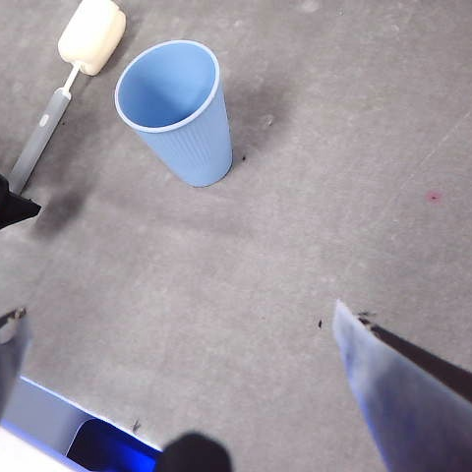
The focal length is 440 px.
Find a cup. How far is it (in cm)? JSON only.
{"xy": [179, 108], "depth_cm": 40.3}
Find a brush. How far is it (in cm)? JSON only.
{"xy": [47, 122], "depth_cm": 48.8}
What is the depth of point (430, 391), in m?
0.077
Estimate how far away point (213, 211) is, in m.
0.398
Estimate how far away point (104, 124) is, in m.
0.477
